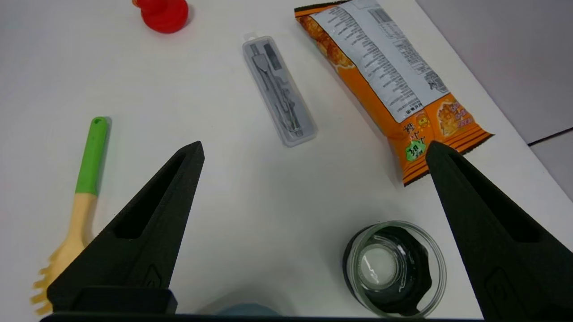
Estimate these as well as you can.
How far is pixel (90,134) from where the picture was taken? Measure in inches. 10.6 in
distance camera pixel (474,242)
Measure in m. 0.084 m
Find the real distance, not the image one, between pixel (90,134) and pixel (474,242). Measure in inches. 12.1 in
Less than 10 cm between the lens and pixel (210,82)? No
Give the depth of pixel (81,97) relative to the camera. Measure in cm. 29.3 cm
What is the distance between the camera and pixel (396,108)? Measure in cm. 27.5 cm
